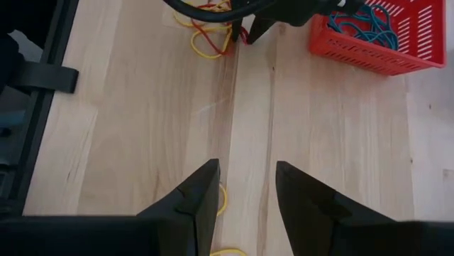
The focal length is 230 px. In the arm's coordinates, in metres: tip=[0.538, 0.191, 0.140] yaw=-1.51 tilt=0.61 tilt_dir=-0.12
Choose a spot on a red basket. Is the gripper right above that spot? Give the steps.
Red basket: at (416, 14)
Where the gripper would land: (221, 177)
Error right in the picture ≈ 0.249 m
Error up in the picture ≈ 0.205 m
Picture right, in the arm's axes = (cos(yaw), sin(yaw)) = (cos(-1.51), sin(-1.51)) = (0.061, -0.998)
Picture up, in the arm's axes = (-sin(yaw), cos(yaw)) = (0.998, 0.061)
Move = error right · picture right + error up · picture up = 0.249 · (0.061, -0.998) + 0.205 · (0.998, 0.061) = (0.220, -0.236) m
Target = tip + move = (0.538, 0.191) + (0.220, -0.236) = (0.758, -0.045) m
Length of the move = √(0.220² + (-0.236)²) = 0.323 m
Lined up (within 0.02 m)? 0.323 ≥ 0.02, so no
